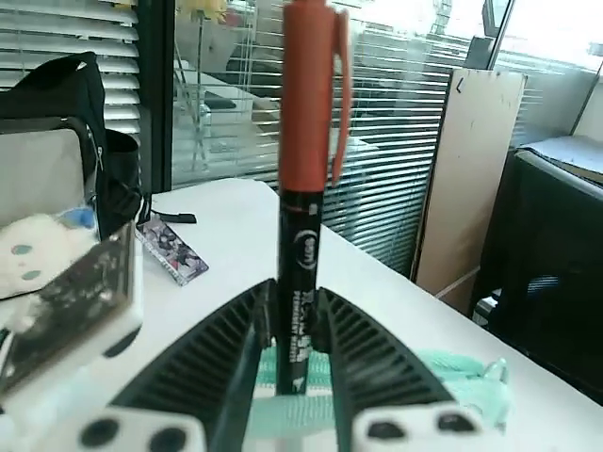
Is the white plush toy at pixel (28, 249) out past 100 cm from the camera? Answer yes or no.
no

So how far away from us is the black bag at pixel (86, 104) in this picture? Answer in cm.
approx. 47.3 cm

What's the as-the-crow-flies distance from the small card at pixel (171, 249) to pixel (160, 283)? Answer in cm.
approx. 5.9 cm

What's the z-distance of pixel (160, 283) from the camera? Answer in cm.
approx. 52.1 cm

